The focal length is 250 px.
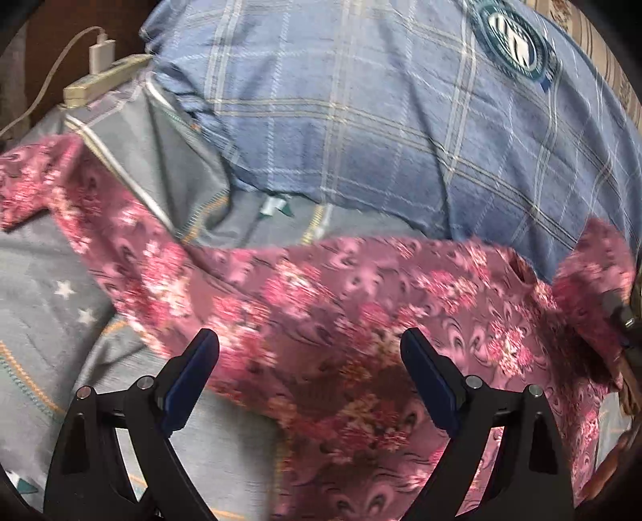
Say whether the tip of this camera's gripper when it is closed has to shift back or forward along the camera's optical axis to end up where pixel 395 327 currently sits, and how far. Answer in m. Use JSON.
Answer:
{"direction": "forward", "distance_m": 0.048}

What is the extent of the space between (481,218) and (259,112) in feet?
1.004

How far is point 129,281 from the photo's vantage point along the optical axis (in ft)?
0.476

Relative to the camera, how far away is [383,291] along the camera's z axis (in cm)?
20.3

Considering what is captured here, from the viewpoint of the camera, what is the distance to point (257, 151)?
269mm

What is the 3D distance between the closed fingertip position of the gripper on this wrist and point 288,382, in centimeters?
4.8

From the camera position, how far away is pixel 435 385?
0.244ft

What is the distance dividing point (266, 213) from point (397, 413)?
23.7cm

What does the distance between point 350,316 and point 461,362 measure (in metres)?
0.106

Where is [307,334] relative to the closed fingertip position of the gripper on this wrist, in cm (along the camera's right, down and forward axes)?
(-0.2, 1.1, 2.8)

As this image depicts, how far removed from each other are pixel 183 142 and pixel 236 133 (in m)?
0.064

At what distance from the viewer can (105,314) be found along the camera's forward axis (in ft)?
0.454

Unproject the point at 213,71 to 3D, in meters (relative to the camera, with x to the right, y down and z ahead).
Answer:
(-0.114, -0.226, 0.206)

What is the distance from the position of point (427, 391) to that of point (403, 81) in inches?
11.15

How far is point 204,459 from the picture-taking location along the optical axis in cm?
11.2

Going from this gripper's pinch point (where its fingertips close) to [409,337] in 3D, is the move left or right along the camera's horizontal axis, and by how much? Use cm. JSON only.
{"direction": "right", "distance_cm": 4.4}

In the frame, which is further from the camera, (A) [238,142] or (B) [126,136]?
(A) [238,142]

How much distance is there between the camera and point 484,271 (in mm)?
225

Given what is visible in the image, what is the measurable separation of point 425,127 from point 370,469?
315 mm

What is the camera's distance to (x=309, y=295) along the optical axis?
19.9cm

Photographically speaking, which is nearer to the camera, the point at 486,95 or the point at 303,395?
the point at 303,395

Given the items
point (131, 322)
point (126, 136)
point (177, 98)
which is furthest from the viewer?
point (177, 98)

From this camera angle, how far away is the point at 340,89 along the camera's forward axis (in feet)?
0.719

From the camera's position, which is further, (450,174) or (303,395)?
(450,174)

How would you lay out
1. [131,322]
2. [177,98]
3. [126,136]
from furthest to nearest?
1. [177,98]
2. [126,136]
3. [131,322]

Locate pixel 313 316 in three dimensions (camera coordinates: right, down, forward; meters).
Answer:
(0.002, 0.038, 0.182)

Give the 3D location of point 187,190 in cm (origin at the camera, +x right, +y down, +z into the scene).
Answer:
(-13.3, -8.0, 23.3)
